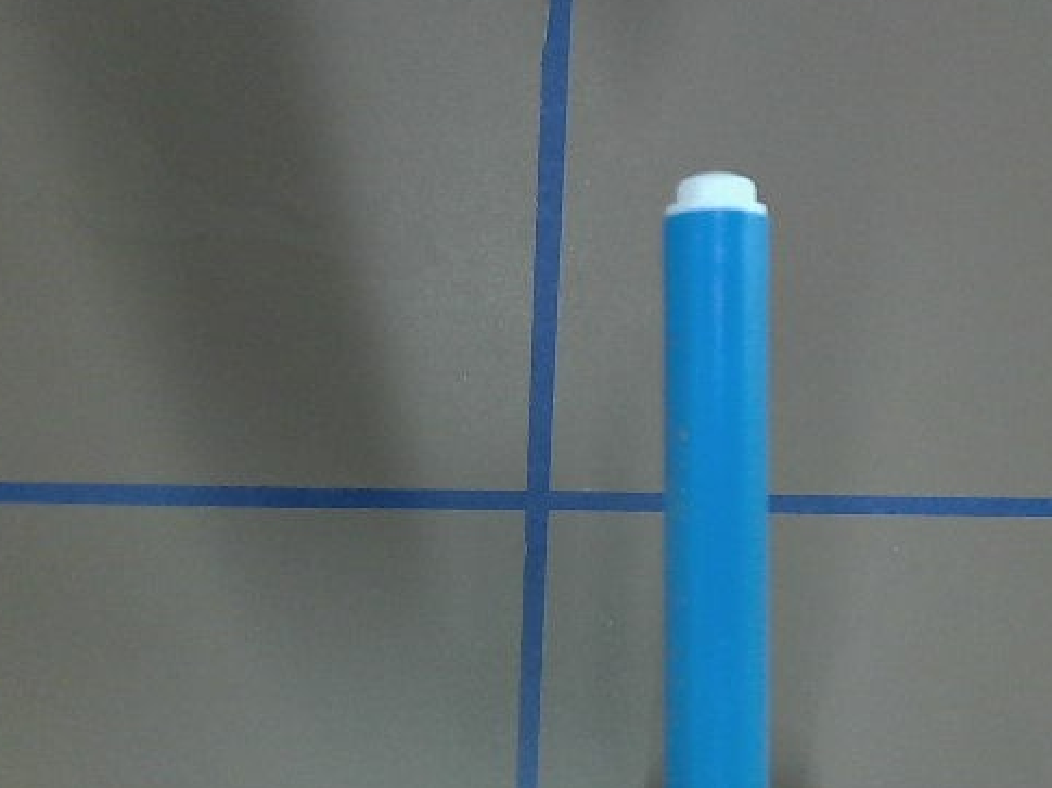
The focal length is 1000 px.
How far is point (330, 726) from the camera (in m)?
0.483
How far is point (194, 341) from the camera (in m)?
0.401
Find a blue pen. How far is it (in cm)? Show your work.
Position in the image: (716, 222)
Edges: (666, 513), (766, 513)
Apparent size = 766 - 666 = 100 px
Physical size ≈ 1.4 cm
Distance = focal length · physical size / apparent size = 1000 · 1.4 / 100 = 14.0 cm
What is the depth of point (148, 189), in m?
0.377
